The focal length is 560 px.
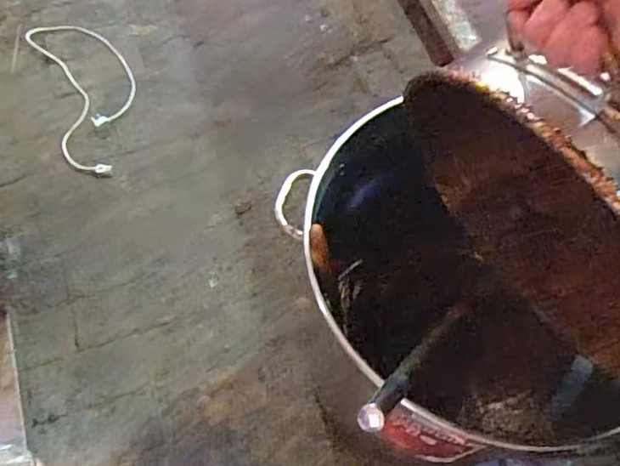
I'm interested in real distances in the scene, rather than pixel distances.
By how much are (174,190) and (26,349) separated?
1.584 feet

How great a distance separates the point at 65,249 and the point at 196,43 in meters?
0.702

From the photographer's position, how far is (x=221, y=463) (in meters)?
1.071

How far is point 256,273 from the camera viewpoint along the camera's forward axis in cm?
126.5

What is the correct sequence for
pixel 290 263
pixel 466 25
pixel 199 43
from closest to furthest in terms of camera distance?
pixel 290 263
pixel 466 25
pixel 199 43

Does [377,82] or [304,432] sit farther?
[377,82]

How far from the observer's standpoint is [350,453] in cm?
109.2

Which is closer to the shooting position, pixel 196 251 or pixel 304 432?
pixel 304 432

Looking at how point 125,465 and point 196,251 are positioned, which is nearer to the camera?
point 125,465

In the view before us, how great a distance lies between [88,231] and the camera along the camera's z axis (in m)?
1.313

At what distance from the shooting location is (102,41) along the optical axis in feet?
5.289

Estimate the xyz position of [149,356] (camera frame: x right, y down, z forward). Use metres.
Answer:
(-0.336, 0.259, 1.169)

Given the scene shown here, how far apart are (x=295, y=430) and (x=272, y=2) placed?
4.112ft

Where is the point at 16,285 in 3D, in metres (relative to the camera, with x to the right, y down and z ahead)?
(-0.644, 0.115, 1.222)

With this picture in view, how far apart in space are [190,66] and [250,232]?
556mm

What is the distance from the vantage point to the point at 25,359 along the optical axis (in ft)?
3.752

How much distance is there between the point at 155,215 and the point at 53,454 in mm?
555

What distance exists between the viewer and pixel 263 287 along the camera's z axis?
125.1 centimetres

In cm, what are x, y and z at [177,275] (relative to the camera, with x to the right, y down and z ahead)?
(-30.1, 9.7, 126.0)

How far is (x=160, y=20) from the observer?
1636 mm

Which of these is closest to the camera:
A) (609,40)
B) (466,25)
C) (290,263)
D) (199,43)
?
(609,40)

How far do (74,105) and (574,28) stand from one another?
1386 millimetres

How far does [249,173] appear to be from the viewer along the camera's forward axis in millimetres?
1410
